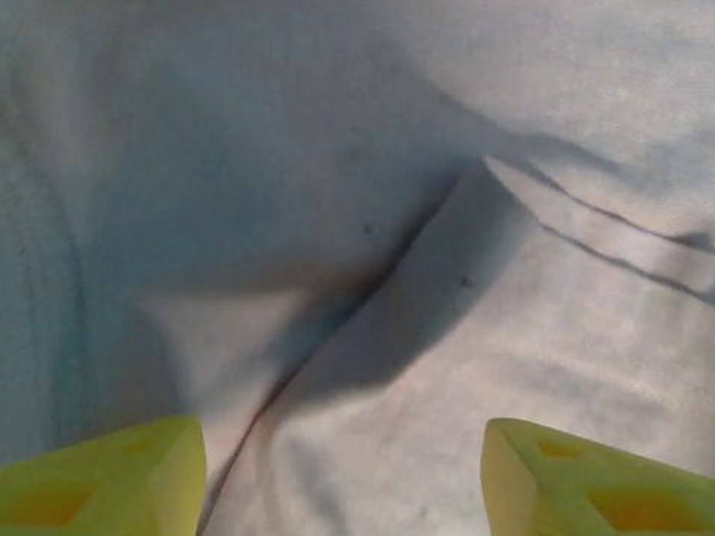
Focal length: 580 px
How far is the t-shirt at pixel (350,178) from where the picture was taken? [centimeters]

11.6 cm

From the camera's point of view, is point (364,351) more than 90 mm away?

yes

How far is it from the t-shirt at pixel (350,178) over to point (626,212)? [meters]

0.069 m

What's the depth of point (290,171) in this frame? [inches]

4.4 in

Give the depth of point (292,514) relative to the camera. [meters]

0.125 m

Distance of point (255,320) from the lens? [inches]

4.5 in

